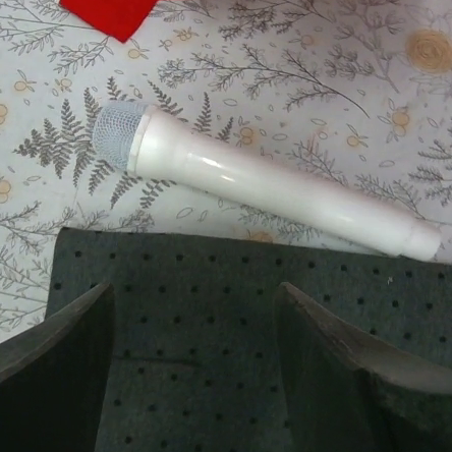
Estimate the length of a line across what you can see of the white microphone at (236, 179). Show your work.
Actual size ≈ 22.9 cm
Edges: (95, 120), (429, 260)
Apparent size = sqrt((429 - 95)^2 + (260 - 120)^2) = 362 px
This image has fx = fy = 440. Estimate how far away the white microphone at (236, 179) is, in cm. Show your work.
Depth = focal length * actual size / apparent size = 440 * 22.9 / 362 = 27.8 cm
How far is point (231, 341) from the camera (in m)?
0.274
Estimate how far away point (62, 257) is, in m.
0.269
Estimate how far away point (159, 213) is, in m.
0.306
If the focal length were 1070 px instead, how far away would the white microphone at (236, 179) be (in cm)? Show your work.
Depth = focal length * actual size / apparent size = 1070 * 22.9 / 362 = 67.7 cm
